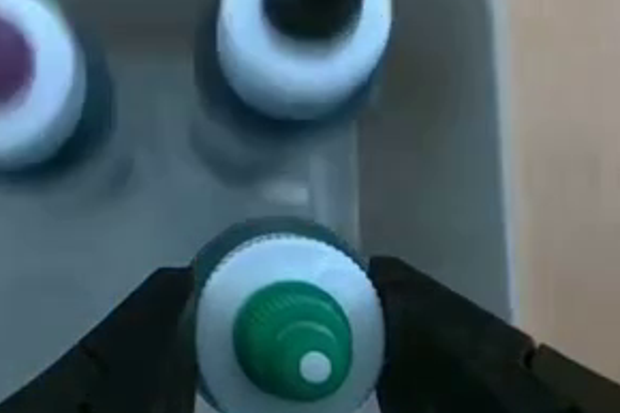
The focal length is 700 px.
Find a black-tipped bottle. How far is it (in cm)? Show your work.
Position in the image: (293, 41)
Opposite edges: (217, 13), (370, 79)
Span in pixels = √((370 − 217)² + (79 − 13)²) = 167 px
True span ≈ 2.6 cm
Distance = focal length × true span / span in pixels = 700 × 2.6 / 167 = 10.9 cm
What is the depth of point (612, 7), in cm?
21.7
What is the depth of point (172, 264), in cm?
19.7
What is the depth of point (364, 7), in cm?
10.7
